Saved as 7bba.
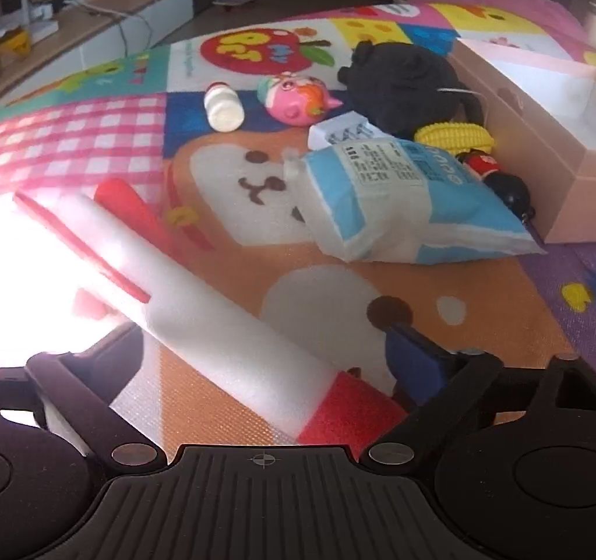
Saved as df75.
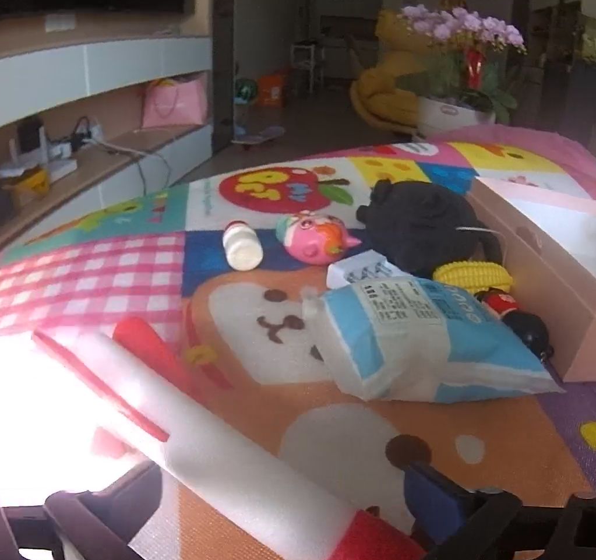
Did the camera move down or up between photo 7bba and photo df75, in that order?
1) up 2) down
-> 1
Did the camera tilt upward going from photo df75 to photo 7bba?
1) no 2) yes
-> 1
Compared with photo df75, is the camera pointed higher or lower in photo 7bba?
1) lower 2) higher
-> 1
